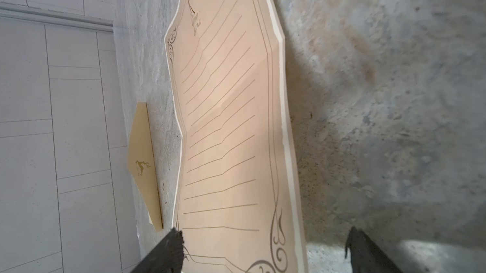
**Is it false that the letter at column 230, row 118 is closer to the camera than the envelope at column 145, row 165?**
no

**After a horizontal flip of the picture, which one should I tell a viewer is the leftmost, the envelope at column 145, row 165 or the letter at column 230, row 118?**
the letter

